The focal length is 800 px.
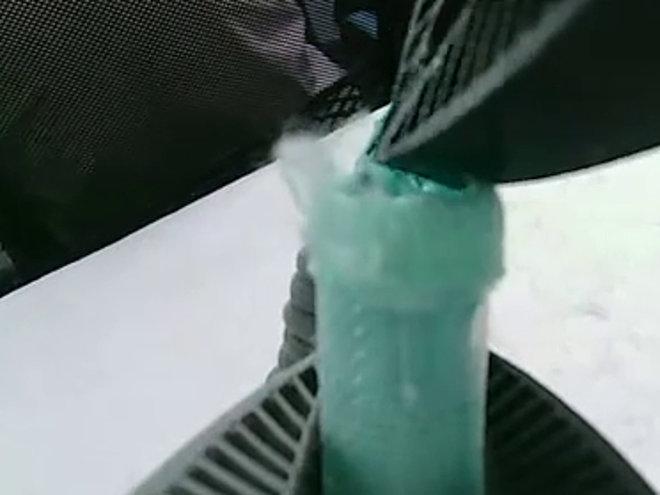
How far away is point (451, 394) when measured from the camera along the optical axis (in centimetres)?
10.1

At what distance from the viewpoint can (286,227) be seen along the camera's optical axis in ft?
1.655

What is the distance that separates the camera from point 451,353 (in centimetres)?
9.9

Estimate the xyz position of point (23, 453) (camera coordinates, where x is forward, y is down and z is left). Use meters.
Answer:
(0.421, 0.100, 0.149)

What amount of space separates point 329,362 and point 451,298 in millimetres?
20

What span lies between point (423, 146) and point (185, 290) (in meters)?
0.405

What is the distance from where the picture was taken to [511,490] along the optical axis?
0.318ft

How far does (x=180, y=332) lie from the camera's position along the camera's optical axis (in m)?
0.456

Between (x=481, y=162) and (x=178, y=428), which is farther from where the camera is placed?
(x=178, y=428)

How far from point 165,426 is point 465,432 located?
12.61 inches

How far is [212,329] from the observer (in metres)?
0.450

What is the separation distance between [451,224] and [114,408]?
14.32 inches

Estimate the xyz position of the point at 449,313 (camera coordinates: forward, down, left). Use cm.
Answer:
(9.7, 0.8, -1.5)

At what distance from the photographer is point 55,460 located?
410mm

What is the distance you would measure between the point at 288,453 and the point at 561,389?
265 millimetres

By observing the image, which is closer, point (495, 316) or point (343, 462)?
point (343, 462)

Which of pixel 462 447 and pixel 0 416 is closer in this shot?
pixel 462 447

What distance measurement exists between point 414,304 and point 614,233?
1.134ft

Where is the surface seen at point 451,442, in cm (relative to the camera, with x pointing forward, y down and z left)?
(10.3, 2.5, -1.6)

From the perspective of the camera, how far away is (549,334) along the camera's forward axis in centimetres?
37.1

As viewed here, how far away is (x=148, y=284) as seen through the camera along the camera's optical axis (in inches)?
19.77
